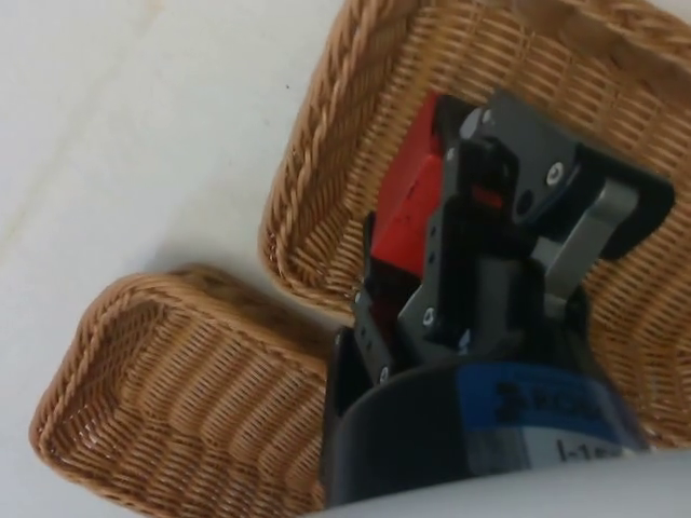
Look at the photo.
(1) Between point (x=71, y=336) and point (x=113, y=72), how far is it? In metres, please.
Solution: 0.200 metres.
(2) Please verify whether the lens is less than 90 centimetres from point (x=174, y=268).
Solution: Yep.
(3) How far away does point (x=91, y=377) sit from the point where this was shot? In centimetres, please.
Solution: 41.7 centimetres.
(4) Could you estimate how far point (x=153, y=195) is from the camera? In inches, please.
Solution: 15.3 inches.
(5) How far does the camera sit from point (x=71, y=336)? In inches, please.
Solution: 18.2 inches.
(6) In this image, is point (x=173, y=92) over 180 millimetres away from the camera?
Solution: Yep.
